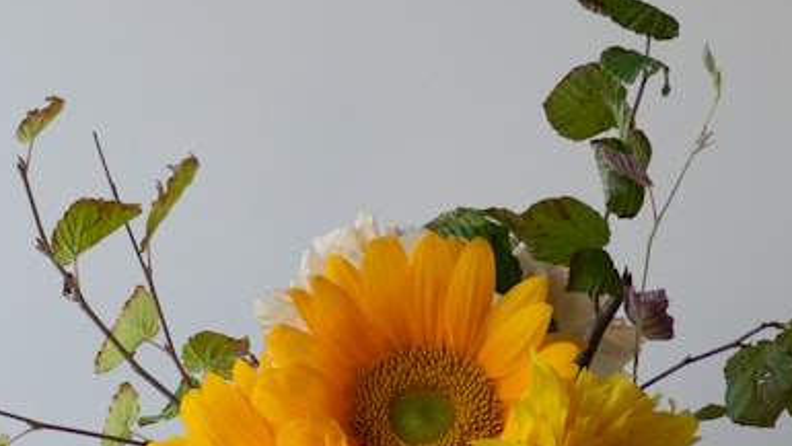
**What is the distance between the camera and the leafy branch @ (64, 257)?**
105.6 cm from the camera.

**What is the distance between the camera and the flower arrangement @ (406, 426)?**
98.9 cm from the camera.

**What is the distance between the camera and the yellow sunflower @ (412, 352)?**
99.5 cm from the camera.

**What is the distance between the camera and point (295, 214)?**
135.8 cm from the camera.

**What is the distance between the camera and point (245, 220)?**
135.6 cm from the camera.

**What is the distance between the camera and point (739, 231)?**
135.1 cm from the camera.

